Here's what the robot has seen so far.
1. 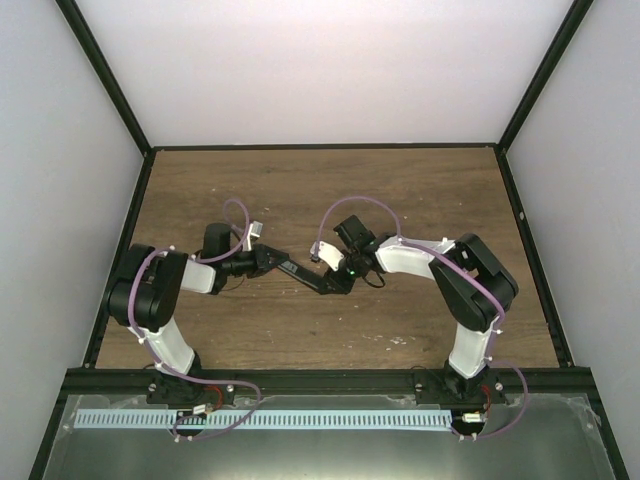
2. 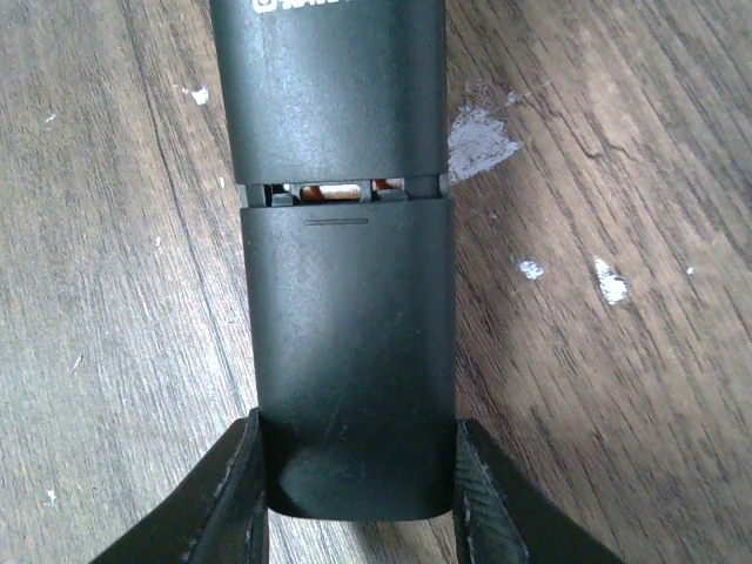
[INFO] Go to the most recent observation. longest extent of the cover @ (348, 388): 6.0 cm
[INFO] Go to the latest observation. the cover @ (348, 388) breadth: 3.8 cm
